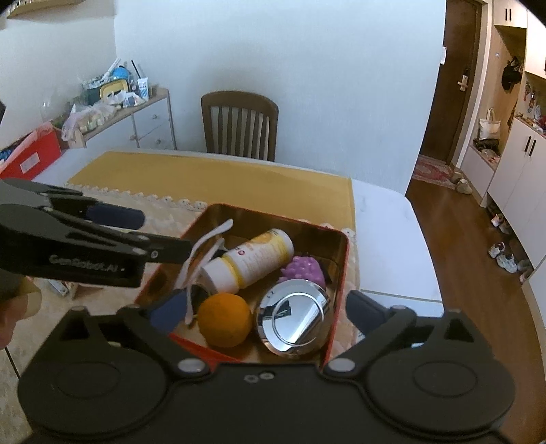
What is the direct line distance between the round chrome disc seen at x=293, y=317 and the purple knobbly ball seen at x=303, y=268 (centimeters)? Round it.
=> Roughly 6 cm.
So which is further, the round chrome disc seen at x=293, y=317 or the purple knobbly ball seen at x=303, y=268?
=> The purple knobbly ball.
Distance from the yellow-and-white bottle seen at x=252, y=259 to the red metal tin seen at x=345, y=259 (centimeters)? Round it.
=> Roughly 10 cm.
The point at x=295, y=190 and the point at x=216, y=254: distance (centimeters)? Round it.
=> Roughly 21 cm.
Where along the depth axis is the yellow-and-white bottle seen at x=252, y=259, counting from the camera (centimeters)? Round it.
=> Roughly 28 cm.
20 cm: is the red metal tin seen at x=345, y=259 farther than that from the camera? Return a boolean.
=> True
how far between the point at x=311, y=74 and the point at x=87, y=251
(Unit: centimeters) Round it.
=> Roughly 114 cm.
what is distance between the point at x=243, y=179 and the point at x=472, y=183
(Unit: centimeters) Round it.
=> Roughly 267 cm.
